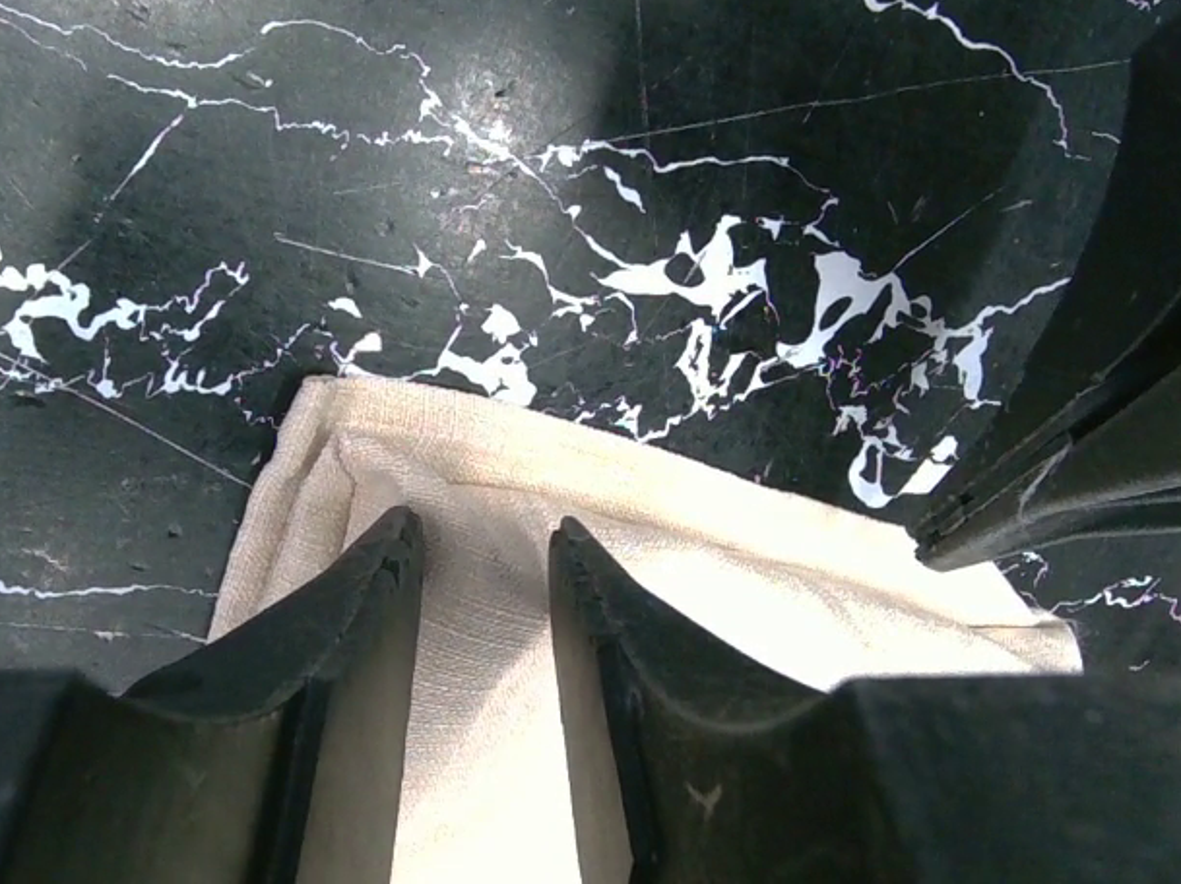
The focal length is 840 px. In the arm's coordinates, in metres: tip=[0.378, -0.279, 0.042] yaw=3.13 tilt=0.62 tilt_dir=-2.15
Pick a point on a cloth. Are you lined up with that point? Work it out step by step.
Cloth: at (792, 574)
Where the gripper would land if it went straight down: (456, 495)
Offset right in the image ≈ 0.076 m
Offset up in the image ≈ -0.028 m
Image right, in the arm's axes = (cos(yaw), sin(yaw)) = (cos(3.13), sin(3.13)) = (-1.000, 0.012)
Image up, in the arm's axes = (-sin(yaw), cos(yaw)) = (-0.012, -1.000)
Move = offset right · image right + offset up · image up = 0.076 · (-1.000, 0.012) + (-0.028) · (-0.012, -1.000) = (-0.076, 0.029) m
New position = tip + move = (0.378, -0.279) + (-0.076, 0.029) = (0.302, -0.250) m
Distance to move = √((-0.076)² + 0.029²) = 0.081 m
Lined up (within 0.02 m)? 0.081 ≥ 0.02, so no
